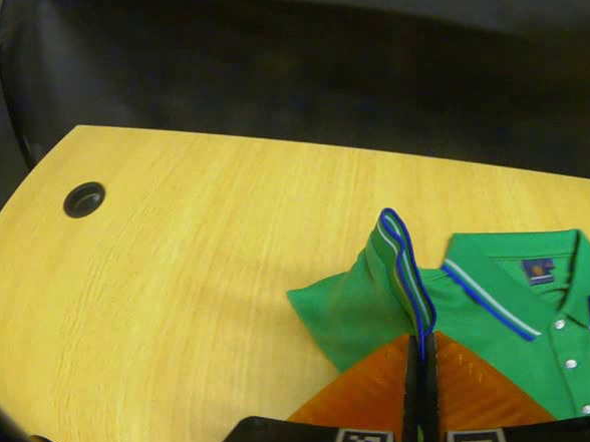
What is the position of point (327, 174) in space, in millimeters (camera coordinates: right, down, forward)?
(32, -52, 315)

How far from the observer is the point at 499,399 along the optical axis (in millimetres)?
73

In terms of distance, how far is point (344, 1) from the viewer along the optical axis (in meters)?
0.22

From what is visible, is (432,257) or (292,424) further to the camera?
(432,257)

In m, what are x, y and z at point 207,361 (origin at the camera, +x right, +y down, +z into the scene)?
(-0.070, 0.110, 0.205)

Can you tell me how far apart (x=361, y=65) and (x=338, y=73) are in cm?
2.4

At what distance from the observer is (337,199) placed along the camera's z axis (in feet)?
0.97

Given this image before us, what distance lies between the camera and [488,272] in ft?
0.72

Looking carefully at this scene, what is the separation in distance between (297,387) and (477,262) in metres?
0.18

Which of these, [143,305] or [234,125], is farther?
[234,125]

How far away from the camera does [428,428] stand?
0.07m

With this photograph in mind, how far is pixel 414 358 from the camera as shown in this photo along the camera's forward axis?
0.11 metres

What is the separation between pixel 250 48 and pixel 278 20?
4.3cm

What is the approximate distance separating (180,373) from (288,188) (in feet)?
0.68

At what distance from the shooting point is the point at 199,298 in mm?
238

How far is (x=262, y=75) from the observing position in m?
0.30

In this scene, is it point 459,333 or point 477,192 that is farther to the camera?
point 477,192
